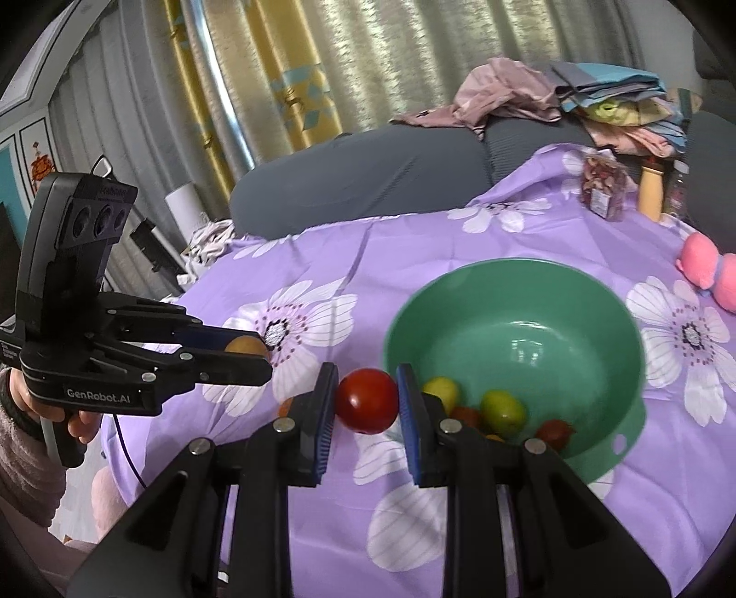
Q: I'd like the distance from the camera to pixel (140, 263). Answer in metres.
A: 1.610 metres
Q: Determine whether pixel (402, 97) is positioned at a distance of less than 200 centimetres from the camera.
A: Yes
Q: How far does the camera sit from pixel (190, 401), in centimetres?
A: 29.5 centimetres
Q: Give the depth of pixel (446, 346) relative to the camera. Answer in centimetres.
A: 27.3 centimetres
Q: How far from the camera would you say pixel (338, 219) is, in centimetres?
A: 70.7 centimetres
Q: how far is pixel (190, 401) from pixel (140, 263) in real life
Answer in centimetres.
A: 204.8 centimetres
